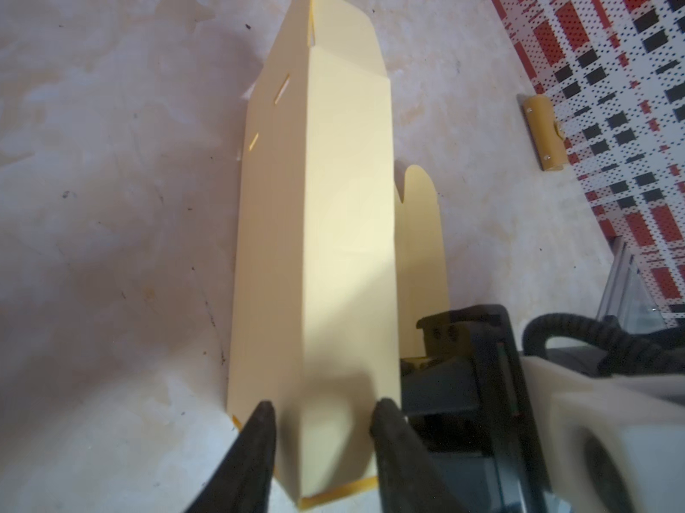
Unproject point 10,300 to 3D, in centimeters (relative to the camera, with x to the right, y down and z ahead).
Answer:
(-15.2, 1.9, 12.3)

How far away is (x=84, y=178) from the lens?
0.146 meters

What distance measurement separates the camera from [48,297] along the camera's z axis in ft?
0.428

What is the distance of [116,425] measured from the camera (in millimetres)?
136

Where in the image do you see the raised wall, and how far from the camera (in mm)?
(321, 248), 98 mm

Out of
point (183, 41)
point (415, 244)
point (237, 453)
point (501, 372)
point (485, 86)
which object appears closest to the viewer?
point (237, 453)

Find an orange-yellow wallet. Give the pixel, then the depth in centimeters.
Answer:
(542, 133), 45.2 centimeters

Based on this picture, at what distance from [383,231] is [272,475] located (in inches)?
3.39

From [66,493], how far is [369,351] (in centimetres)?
15.1

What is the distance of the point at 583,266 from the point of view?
0.473 meters

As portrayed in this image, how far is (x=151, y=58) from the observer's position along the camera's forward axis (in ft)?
0.578

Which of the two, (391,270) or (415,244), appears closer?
(391,270)

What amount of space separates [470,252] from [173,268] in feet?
0.927

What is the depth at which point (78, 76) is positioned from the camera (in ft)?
0.502

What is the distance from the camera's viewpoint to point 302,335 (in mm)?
90

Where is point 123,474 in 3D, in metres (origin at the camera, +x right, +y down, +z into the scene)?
(-0.106, 0.098, 0.134)

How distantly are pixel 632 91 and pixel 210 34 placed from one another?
25.00 inches

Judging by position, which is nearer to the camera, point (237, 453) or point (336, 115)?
point (237, 453)

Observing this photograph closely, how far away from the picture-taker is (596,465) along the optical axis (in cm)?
8.7
